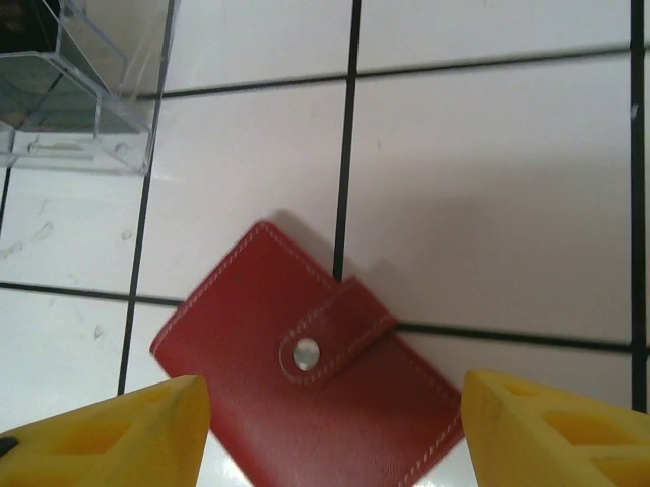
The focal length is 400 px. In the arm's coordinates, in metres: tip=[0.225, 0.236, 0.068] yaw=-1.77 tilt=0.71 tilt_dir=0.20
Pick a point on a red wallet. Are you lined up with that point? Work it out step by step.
Red wallet: pixel (326, 403)
Where the gripper would land if lowered vertically: (375, 371)
Offset right in the picture ≈ -0.017 m
Offset up in the picture ≈ -0.011 m
Picture right, in the arm's axes = (cos(yaw), sin(yaw)) = (cos(-1.77), sin(-1.77)) = (-0.198, -0.980)
Picture up, in the arm's axes = (-sin(yaw), cos(yaw)) = (0.980, -0.198)
Move = offset right × picture right + offset up × picture up = -0.017 × (-0.198, -0.980) + (-0.011) × (0.980, -0.198) = (-0.007, 0.019) m
New position = tip + move = (0.225, 0.236) + (-0.007, 0.019) = (0.218, 0.255) m
Length of the move = √((-0.007)² + 0.019²) = 0.02025 m
Lined up (within 0.02 m)? 0.02025 ≥ 0.02, so no
